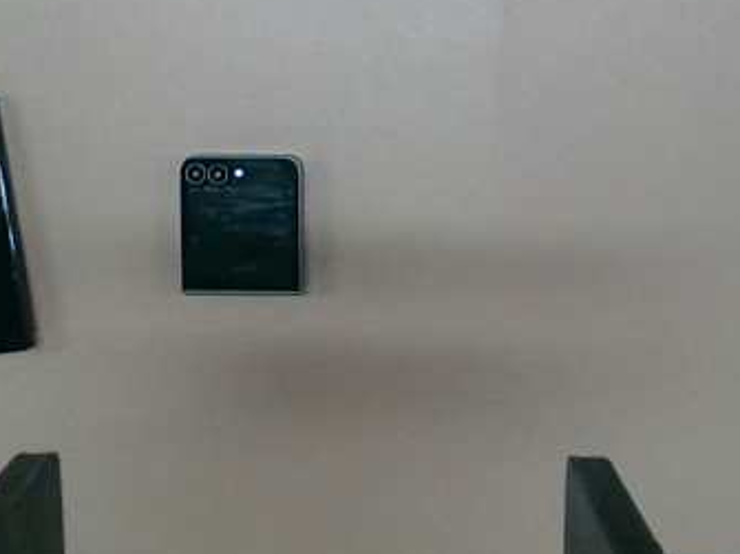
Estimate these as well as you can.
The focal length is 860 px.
For my lab report, what is the width of the squarish phone seen at 241,226 (m)?
=> 0.075
the depth at the squarish phone seen at 241,226 (m)?
=> 0.513
